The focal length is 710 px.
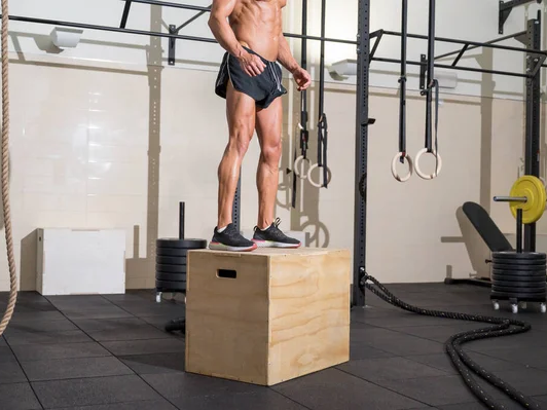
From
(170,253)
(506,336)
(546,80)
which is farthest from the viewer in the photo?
(546,80)

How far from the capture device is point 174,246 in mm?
5585

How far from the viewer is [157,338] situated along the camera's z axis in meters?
4.04

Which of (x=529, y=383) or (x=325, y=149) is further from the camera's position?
(x=325, y=149)

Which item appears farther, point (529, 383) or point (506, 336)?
point (506, 336)

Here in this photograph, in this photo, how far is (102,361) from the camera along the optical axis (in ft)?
11.1

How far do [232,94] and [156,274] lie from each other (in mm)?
2656

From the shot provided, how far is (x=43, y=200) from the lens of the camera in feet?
20.3

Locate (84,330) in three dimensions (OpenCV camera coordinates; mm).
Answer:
(-1127, 749, 4243)

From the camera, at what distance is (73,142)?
629 cm

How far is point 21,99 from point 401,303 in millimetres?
3619

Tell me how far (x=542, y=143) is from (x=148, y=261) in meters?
4.74

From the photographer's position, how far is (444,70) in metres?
7.74

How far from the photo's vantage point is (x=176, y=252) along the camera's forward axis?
5.57m

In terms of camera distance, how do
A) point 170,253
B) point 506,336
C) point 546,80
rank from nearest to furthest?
point 506,336 → point 170,253 → point 546,80

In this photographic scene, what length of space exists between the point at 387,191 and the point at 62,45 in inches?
139

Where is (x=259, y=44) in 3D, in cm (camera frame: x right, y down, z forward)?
(-7, -77, 343)

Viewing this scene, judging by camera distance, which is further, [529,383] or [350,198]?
[350,198]

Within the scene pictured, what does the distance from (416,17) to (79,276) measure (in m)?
4.38

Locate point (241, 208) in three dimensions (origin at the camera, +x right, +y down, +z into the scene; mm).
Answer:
(-312, 30, 6855)

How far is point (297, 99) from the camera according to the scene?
7.11 meters

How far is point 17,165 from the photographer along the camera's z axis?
240 inches

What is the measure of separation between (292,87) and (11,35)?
266 centimetres
